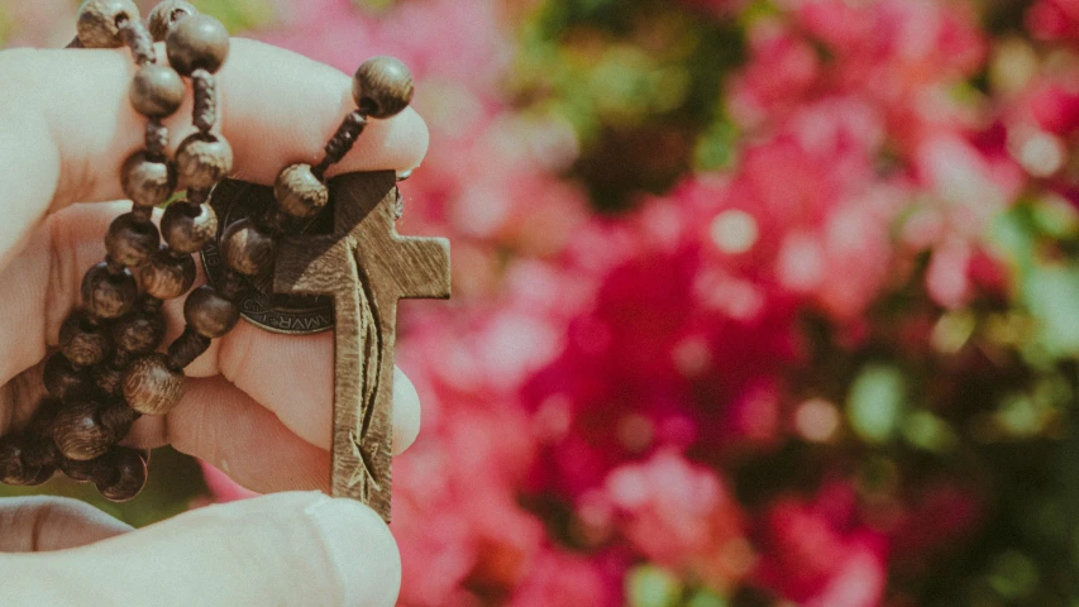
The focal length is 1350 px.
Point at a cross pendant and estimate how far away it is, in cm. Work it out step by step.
Position in the image: (364, 318)
Opposite edges: (364, 173), (364, 502)
Size in pixels = 502 - 173 = 329 px
Physical size ~ 4.3 cm
Distance = focal length * physical size / size in pixels = 1350 * 4.3 / 329 = 17.6 cm
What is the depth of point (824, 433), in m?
0.234
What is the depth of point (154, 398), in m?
0.177
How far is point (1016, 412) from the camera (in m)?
0.237
